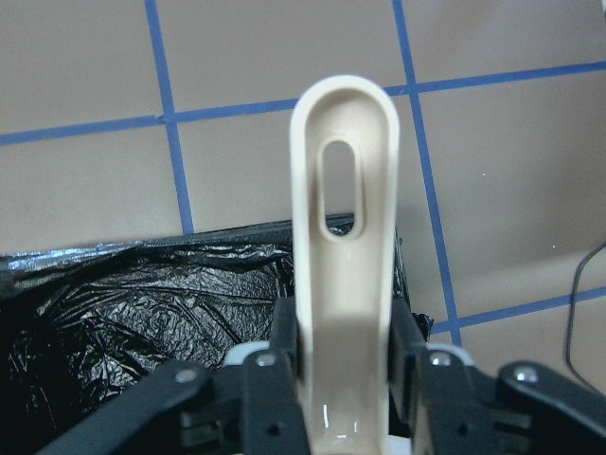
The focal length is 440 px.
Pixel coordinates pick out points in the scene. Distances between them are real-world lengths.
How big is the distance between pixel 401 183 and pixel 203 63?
22.6 centimetres

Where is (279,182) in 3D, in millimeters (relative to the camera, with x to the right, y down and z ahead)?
(-26, -42, 423)

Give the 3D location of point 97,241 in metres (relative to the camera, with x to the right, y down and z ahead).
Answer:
(-0.190, 0.014, 0.396)

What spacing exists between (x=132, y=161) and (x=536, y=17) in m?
0.447

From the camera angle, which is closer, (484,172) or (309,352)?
(309,352)

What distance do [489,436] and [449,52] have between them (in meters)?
0.447

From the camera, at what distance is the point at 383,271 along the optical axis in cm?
14.2

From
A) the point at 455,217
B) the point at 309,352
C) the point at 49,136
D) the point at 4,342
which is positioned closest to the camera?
the point at 309,352

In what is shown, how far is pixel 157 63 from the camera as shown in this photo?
1.356 ft

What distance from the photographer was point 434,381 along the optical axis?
98mm

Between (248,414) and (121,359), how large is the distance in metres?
0.341

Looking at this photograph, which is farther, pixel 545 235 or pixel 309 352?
pixel 545 235

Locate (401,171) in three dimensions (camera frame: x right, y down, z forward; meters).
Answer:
(0.097, -0.056, 0.446)

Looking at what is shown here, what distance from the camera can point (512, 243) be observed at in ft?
1.504

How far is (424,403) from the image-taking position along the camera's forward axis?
0.092 m

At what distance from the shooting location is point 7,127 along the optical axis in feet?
1.297

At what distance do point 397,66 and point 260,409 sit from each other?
0.420 metres

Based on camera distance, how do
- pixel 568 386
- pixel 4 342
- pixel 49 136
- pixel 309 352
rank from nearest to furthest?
1. pixel 568 386
2. pixel 309 352
3. pixel 4 342
4. pixel 49 136

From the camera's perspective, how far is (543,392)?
9.7 centimetres

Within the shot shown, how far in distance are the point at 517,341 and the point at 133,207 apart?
0.404 meters

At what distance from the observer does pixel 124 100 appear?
409mm

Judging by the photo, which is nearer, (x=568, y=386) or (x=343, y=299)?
(x=568, y=386)

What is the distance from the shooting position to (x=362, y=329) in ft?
0.507
